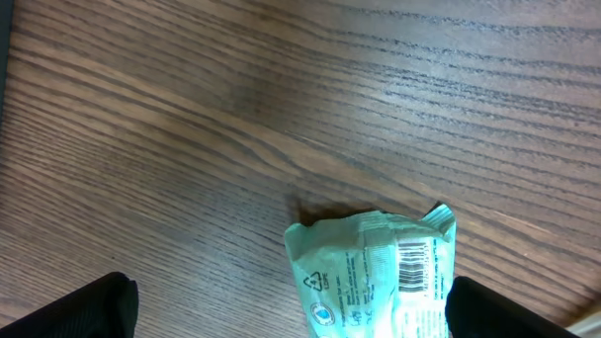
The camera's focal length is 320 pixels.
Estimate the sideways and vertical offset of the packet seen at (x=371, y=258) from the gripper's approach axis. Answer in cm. Move the gripper 4.1 cm to the right and 2.9 cm down.
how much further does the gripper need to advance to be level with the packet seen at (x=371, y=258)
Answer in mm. Roughly 50 mm.
